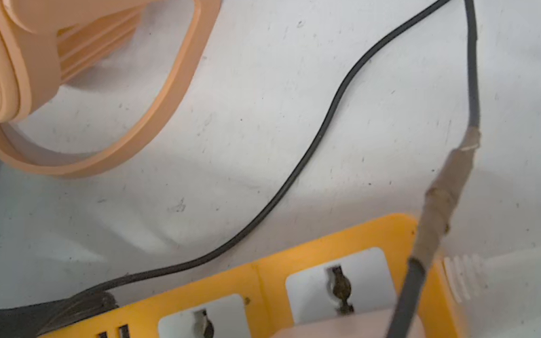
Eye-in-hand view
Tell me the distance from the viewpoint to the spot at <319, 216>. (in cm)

19 cm

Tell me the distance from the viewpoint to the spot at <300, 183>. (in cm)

19 cm

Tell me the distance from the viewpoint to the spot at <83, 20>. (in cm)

15 cm

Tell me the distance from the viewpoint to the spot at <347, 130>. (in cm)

19 cm

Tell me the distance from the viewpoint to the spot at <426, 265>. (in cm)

10 cm

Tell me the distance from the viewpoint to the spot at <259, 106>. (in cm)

20 cm

